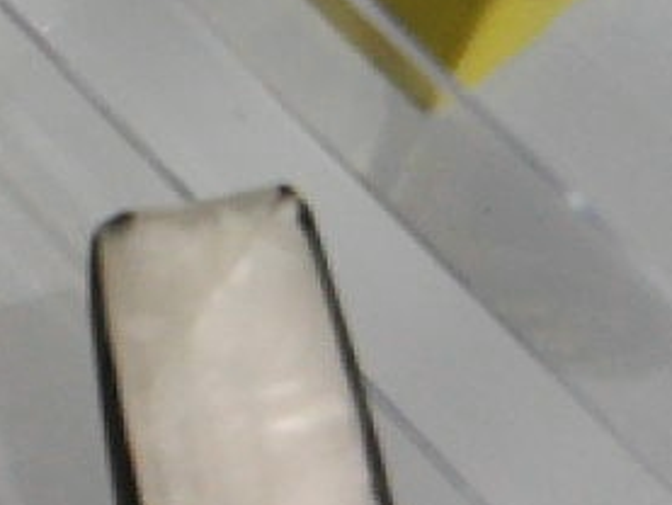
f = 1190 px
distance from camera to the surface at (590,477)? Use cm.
27.3 cm

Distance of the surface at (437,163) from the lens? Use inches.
6.3 in

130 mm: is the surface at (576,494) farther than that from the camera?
yep

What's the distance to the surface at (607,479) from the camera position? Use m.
0.274 m

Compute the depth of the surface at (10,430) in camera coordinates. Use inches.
10.1 in

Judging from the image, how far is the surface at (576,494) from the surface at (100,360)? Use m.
0.180 m

